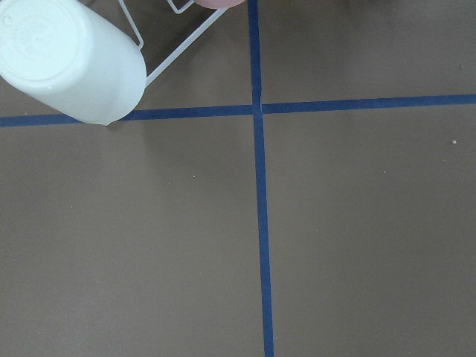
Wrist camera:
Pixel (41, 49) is 16.2 cm above the table.
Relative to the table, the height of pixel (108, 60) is 13.9 cm.
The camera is 34.6 cm above the table.
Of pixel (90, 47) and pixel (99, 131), pixel (99, 131) is lower.
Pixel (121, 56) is 12.2 cm above the table.
